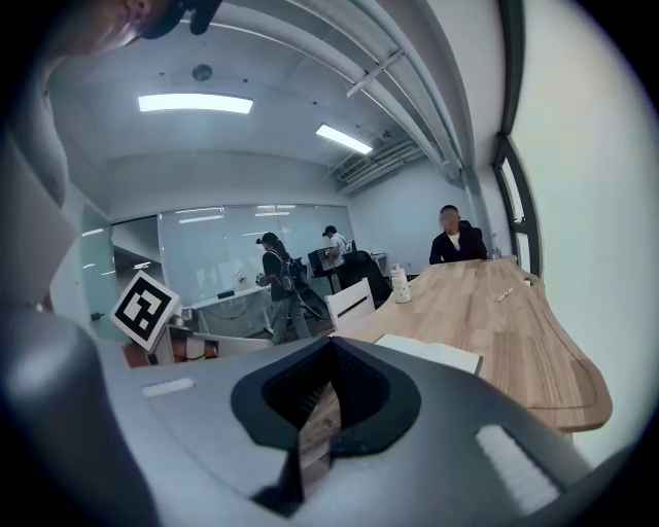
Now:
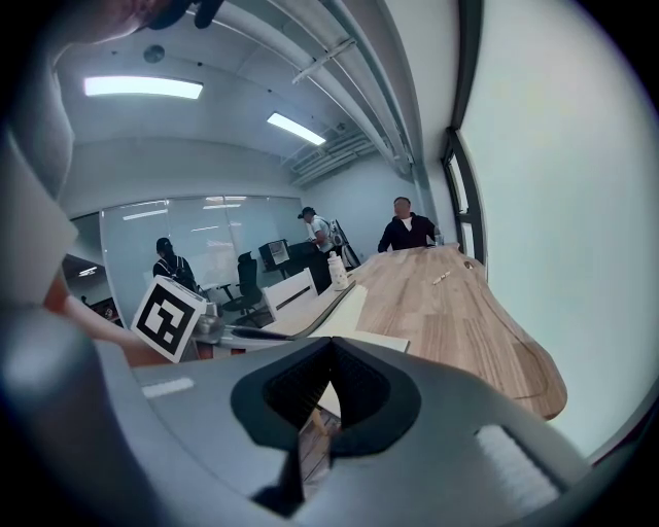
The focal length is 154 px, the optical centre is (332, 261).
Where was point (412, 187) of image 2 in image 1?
[462, 193]
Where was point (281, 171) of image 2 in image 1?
[329, 180]
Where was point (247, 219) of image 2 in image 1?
[296, 226]
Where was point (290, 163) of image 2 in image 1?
[338, 172]
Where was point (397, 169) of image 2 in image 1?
[447, 175]
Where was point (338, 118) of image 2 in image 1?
[384, 126]
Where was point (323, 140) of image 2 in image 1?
[370, 148]
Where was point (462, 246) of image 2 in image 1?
[518, 258]
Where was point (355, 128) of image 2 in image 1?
[402, 135]
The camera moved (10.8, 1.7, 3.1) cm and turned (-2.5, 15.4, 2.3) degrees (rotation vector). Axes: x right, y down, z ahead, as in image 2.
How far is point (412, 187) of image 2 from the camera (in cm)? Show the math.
Same point in image 1: (462, 193)
Lens distortion: too large to triangulate
Depth by eye ≈ 285.3 cm
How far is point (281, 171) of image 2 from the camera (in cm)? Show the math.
Same point in image 1: (329, 180)
Lens distortion: too large to triangulate
Depth by eye ≈ 359.8 cm
